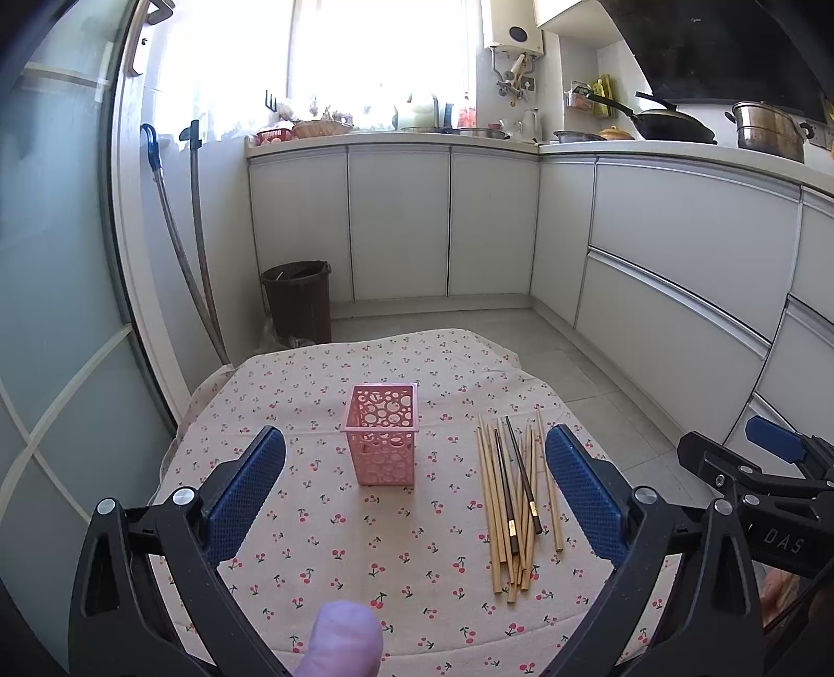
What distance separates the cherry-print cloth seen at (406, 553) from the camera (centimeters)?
The depth is 26.9 cm.
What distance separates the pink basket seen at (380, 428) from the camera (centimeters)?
The depth is 30.0 cm.
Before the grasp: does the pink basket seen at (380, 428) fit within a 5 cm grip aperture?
No.
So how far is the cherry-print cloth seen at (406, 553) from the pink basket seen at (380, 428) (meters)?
Around 0.134 m.
